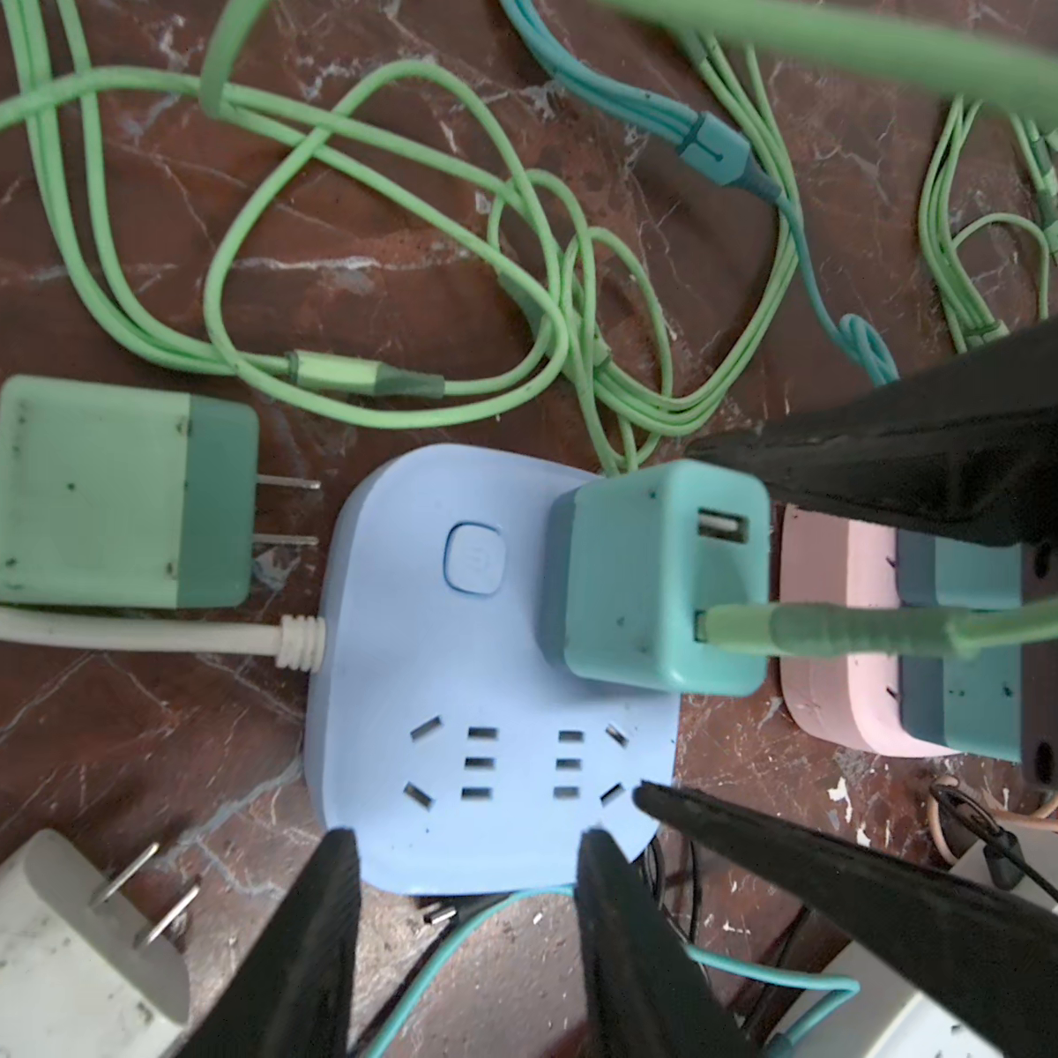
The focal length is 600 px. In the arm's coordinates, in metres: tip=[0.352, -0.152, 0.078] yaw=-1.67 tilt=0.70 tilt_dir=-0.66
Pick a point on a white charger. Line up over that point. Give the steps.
White charger: pixel (11, 962)
Where the gripper would land: (389, 794)
Gap right in the image ~ -0.067 m
Gap up in the image ~ -0.020 m
Image right, in the arm's axes = (cos(yaw), sin(yaw)) = (cos(-1.67), sin(-1.67)) = (-0.099, -0.995)
Image up, in the arm's axes = (-sin(yaw), cos(yaw)) = (0.995, -0.099)
Move = gap right * image right + gap up * image up = -0.067 * (-0.099, -0.995) + (-0.020) * (0.995, -0.099) = (-0.013, 0.069) m
Target = tip + move = (0.352, -0.152) + (-0.013, 0.069) = (0.339, -0.083) m
Distance to move = sqrt((-0.013)**2 + 0.069**2) = 0.070 m
Lined up to begin with (within 0.02 m)? 0.070 >= 0.02, so no
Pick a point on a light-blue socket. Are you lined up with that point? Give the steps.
Light-blue socket: pixel (479, 733)
Where the gripper would land: (389, 794)
Gap right in the image ~ 0.021 m
Gap up in the image ~ 0.011 m
Image right, in the arm's axes = (cos(yaw), sin(yaw)) = (cos(-1.67), sin(-1.67)) = (-0.099, -0.995)
Image up, in the arm's axes = (-sin(yaw), cos(yaw)) = (0.995, -0.099)
Move = gap right * image right + gap up * image up = 0.021 * (-0.099, -0.995) + 0.011 * (0.995, -0.099) = (0.009, -0.022) m
Target = tip + move = (0.352, -0.152) + (0.009, -0.022) = (0.361, -0.174) m
Distance to move = sqrt(0.009**2 + (-0.022)**2) = 0.024 m
Lined up (within 0.02 m)? 0.024 >= 0.02, so no
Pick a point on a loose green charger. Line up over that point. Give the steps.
Loose green charger: pixel (122, 503)
Where the gripper would land: (389, 794)
Gap right in the image ~ -0.054 m
Gap up in the image ~ 0.057 m
Image right, in the arm's axes = (cos(yaw), sin(yaw)) = (cos(-1.67), sin(-1.67)) = (-0.099, -0.995)
Image up, in the arm's axes = (-sin(yaw), cos(yaw)) = (0.995, -0.099)
Move = gap right * image right + gap up * image up = -0.054 * (-0.099, -0.995) + 0.057 * (0.995, -0.099) = (0.062, 0.048) m
Target = tip + move = (0.352, -0.152) + (0.062, 0.048) = (0.414, -0.104) m
Distance to move = sqrt(0.062**2 + 0.048**2) = 0.078 m
Lined up to begin with (within 0.02 m)? 0.078 >= 0.02, so no
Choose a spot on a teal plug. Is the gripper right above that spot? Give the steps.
Teal plug: pixel (652, 587)
Where the gripper would land: (389, 794)
Gap right in the image ~ 0.035 m
Gap up in the image ~ 0.042 m
Image right, in the arm's axes = (cos(yaw), sin(yaw)) = (cos(-1.67), sin(-1.67)) = (-0.099, -0.995)
Image up, in the arm's axes = (-sin(yaw), cos(yaw)) = (0.995, -0.099)
Move = gap right * image right + gap up * image up = 0.035 * (-0.099, -0.995) + 0.042 * (0.995, -0.099) = (0.038, -0.039) m
Target = tip + move = (0.352, -0.152) + (0.038, -0.039) = (0.390, -0.191) m
Distance to move = sqrt(0.038**2 + (-0.039)**2) = 0.054 m
Lined up (within 0.02 m)? 0.054 >= 0.02, so no
